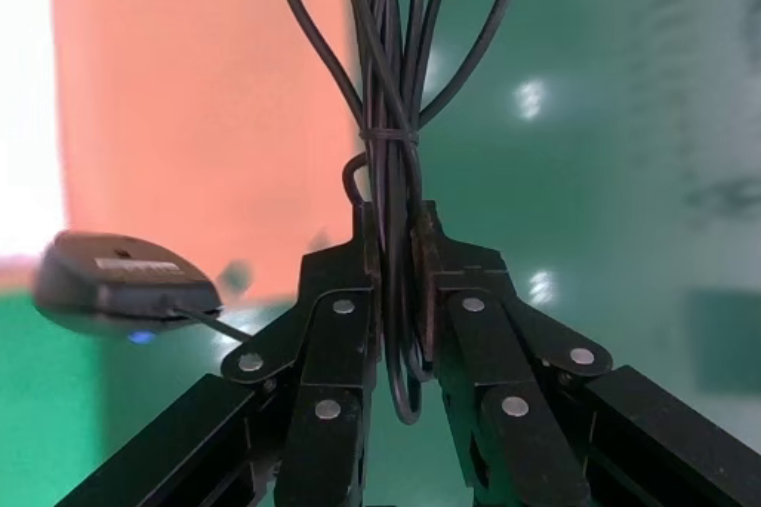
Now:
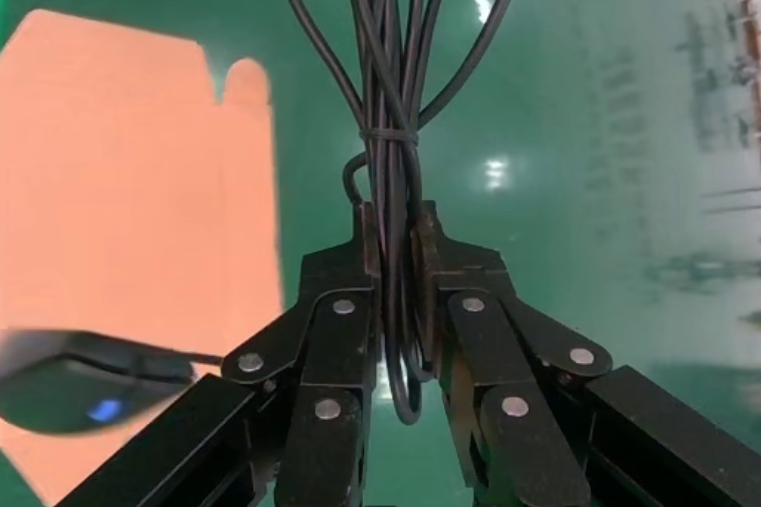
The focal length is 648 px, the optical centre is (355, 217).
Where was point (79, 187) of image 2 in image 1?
[166, 32]
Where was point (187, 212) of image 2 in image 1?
[265, 64]
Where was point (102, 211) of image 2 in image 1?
[188, 56]
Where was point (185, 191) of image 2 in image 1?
[263, 44]
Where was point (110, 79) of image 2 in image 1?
out of view
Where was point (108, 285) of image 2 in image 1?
[196, 128]
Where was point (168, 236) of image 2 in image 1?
[248, 86]
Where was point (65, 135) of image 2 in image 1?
out of view
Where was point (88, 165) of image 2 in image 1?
[173, 11]
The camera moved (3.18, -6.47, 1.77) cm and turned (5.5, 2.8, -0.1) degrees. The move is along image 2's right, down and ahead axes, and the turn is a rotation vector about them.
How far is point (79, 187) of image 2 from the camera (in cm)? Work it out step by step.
In image 1: (166, 32)
Lens distortion: small
With the camera's turn undone = (166, 32) rotated by (-5.5, -2.8, 0.1) degrees = (136, 95)
Parallax in y = 95 - 187 = -92 px
Pixels from centre = 95 - 217 = -122 px
Depth = (focal length · move down - pixels from centre · move ahead) / parallax = (648 · (-6.47) - (-122) · 1.77) / (-92) = (-4192.56 - (-215.94)) / (-92) = -3976.62 / (-92) = 43.2 cm
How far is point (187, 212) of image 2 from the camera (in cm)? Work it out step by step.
In image 1: (265, 64)
Lens distortion: small
With the camera's turn undone = (265, 64) rotated by (-5.5, -2.8, 0.1) degrees = (235, 127)
Parallax in y = 127 - 212 = -85 px
Pixels from centre = 127 - 217 = -90 px
Depth = (focal length · move down - pixels from centre · move ahead) / parallax = (648 · (-6.47) - (-90) · 1.77) / (-85) = (-4192.56 - (-159.3)) / (-85) = -4033.26 / (-85) = 47.5 cm
